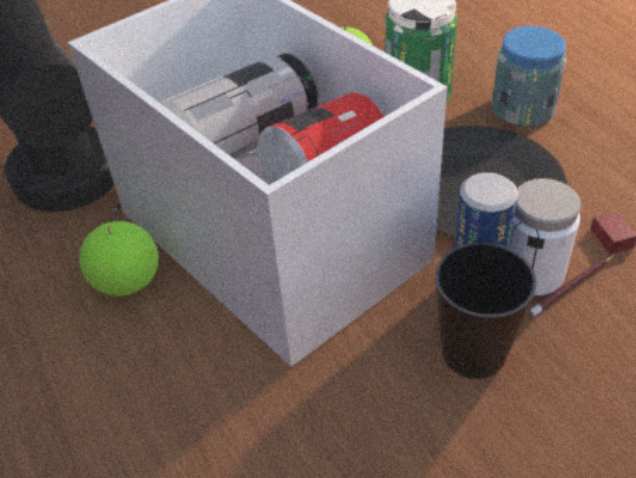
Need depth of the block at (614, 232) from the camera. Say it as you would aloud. eighty-one centimetres
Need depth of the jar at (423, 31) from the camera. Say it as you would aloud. ninety-three centimetres
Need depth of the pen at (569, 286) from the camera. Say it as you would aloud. seventy-eight centimetres
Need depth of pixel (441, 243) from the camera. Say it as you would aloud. eighty-four centimetres
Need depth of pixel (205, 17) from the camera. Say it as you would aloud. eighty-three centimetres
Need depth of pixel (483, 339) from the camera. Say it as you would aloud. sixty-six centimetres
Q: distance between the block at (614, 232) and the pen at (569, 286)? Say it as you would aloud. nine centimetres
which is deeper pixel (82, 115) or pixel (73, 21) pixel (73, 21)
